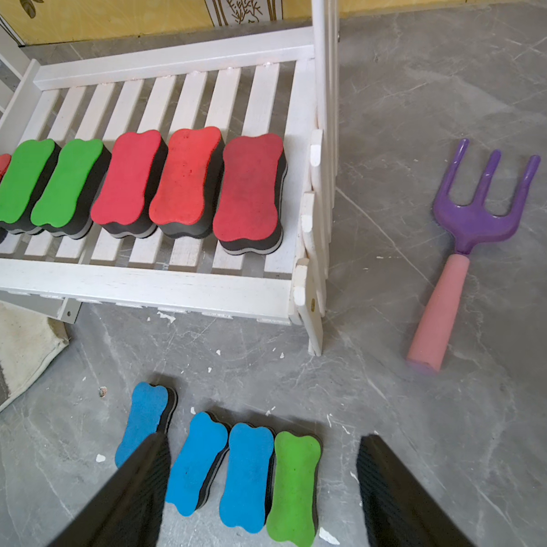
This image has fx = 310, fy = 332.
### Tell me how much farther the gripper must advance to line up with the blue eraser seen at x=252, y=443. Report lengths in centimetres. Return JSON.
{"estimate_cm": 11.1}

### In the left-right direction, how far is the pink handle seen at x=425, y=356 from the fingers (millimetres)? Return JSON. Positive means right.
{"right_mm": 134}

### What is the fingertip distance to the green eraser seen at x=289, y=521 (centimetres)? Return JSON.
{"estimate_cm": 18.6}

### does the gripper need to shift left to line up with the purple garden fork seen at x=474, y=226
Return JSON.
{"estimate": false}

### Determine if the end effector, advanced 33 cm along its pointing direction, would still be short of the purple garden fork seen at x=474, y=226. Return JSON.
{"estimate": false}

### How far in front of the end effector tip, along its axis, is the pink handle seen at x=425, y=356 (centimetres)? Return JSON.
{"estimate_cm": 13.4}

